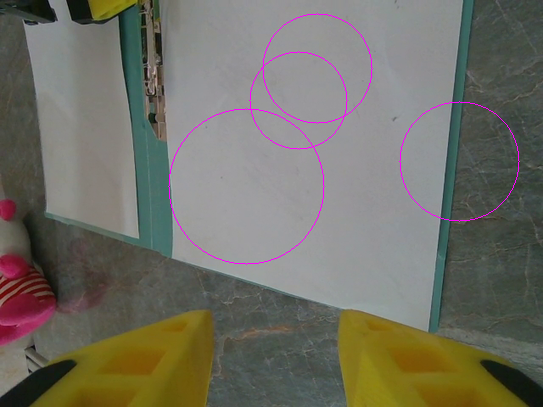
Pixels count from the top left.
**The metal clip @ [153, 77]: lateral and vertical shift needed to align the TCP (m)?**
Left 0.099 metres / up 0.045 metres.

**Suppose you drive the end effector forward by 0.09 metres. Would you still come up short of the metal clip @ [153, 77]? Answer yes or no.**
Yes.

